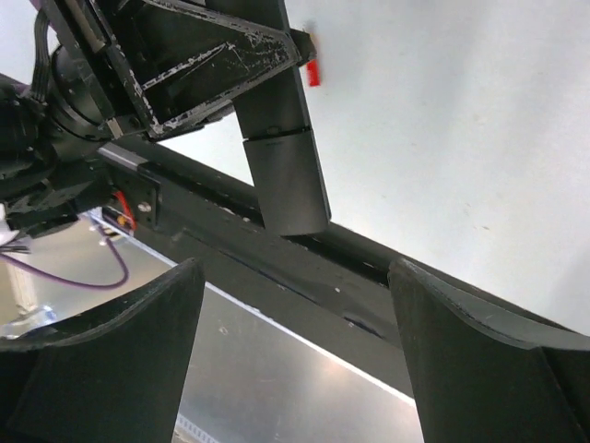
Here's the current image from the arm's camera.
The distance from the surface at <29, 207> to the surface at <456, 81> is 13 inches.
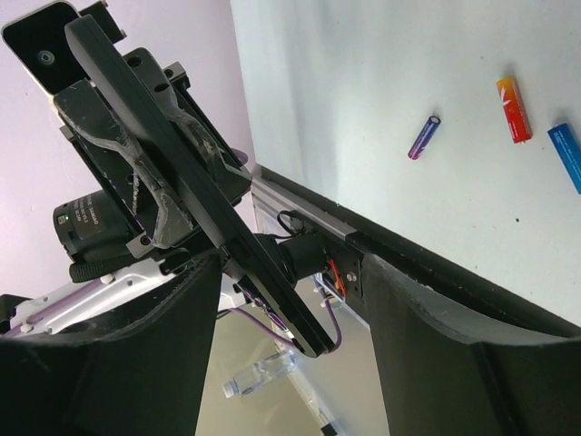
The distance from the surface at <270, 412> to the surface at <83, 84> is 41 inches.
